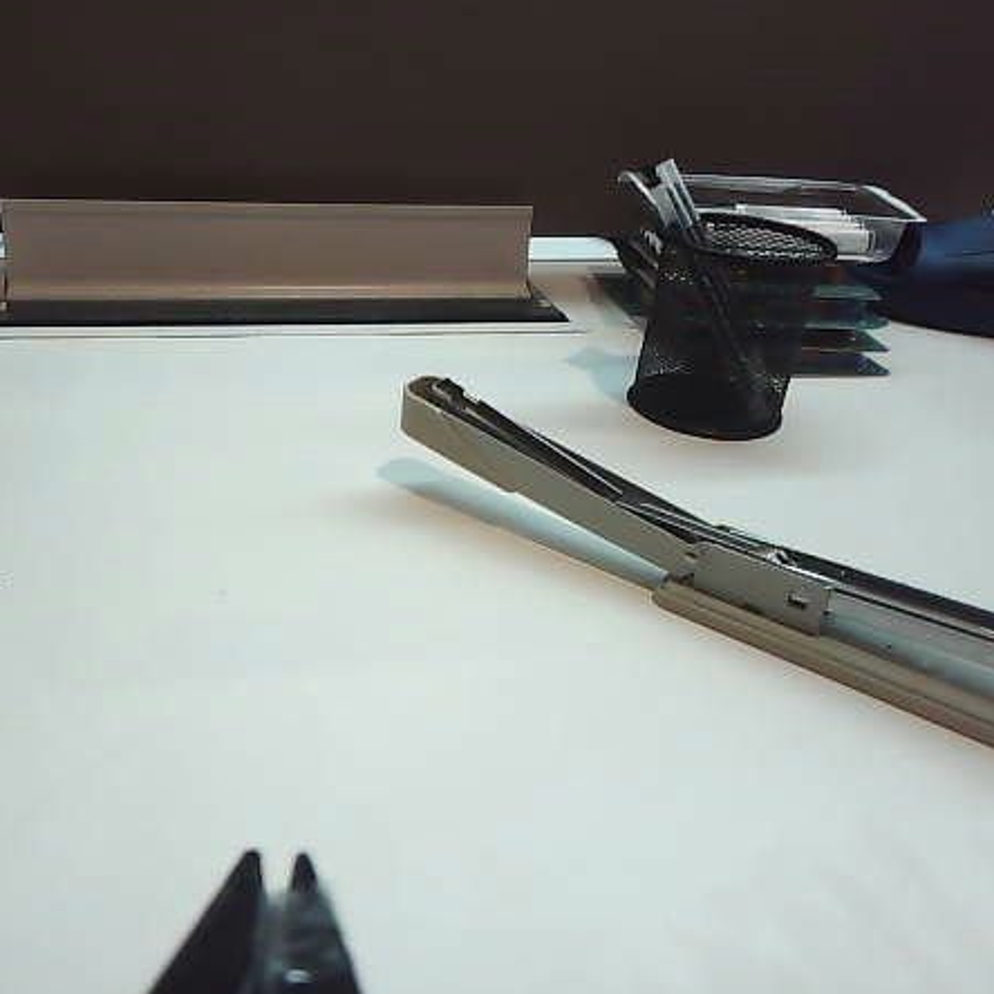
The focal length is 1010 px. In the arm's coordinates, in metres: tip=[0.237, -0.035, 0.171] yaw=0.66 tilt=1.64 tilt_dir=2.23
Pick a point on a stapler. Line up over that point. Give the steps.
Stapler: pixel (757, 585)
Spot straight below the gripper: below the image
Offset right in the image: about 0.152 m
Offset up in the image: about 0.262 m
Image right, in the arm's axes = (cos(yaw), sin(yaw)) = (cos(0.66), sin(0.66)) = (0.790, 0.613)
Image up, in the arm's axes = (-sin(yaw), cos(yaw)) = (-0.613, 0.790)
Move = offset right * image right + offset up * image up = 0.152 * (0.790, 0.613) + 0.262 * (-0.613, 0.790) = (-0.041, 0.300) m
New position = tip + move = (0.237, -0.035) + (-0.041, 0.300) = (0.196, 0.265) m
Length of the move = sqrt((-0.041)^2 + 0.300^2) = 0.303 m
Already lined up (within 0.02 m)? 0.303 >= 0.02, so no
